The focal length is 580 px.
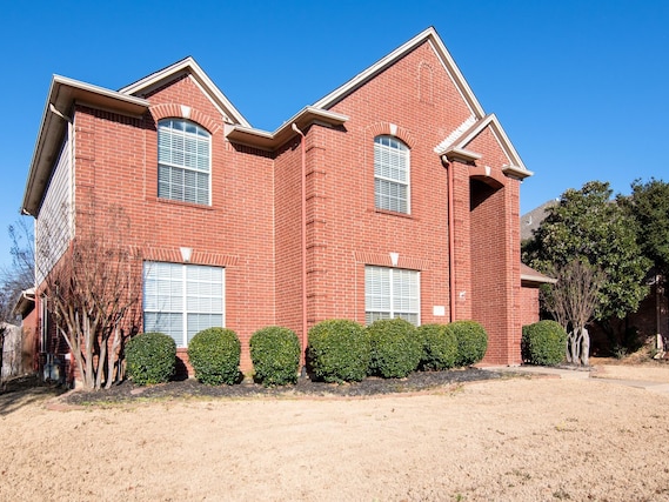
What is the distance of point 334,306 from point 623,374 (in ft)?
29.4

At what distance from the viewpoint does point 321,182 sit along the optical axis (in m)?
14.2

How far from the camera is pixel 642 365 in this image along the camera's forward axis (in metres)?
22.6

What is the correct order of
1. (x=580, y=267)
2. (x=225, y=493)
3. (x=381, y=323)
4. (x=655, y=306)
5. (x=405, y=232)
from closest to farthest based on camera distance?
(x=225, y=493), (x=381, y=323), (x=405, y=232), (x=580, y=267), (x=655, y=306)

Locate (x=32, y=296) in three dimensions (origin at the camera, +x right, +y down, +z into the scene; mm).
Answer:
(-9700, 1471, 18444)

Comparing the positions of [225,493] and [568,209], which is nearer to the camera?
[225,493]

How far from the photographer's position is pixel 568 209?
937 inches

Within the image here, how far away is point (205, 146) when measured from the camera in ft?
47.5

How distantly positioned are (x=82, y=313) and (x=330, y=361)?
5096mm

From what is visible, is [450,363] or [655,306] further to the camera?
[655,306]

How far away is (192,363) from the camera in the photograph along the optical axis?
1193cm

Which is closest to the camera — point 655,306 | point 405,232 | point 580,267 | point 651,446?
point 651,446

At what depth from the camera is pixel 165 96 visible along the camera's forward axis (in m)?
13.9

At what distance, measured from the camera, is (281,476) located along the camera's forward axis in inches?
235

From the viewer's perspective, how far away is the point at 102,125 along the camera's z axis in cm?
1283

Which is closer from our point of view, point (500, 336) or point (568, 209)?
point (500, 336)

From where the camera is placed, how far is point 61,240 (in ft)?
43.7

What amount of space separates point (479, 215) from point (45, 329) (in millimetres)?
13774

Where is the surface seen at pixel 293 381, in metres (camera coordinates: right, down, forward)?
(-0.86, 2.73, 12.13)

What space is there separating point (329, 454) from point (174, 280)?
7.92 m

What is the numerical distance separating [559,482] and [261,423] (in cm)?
427

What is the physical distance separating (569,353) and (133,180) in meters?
16.3

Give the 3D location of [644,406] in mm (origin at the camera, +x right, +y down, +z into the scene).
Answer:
(5481, 2741, 10339)
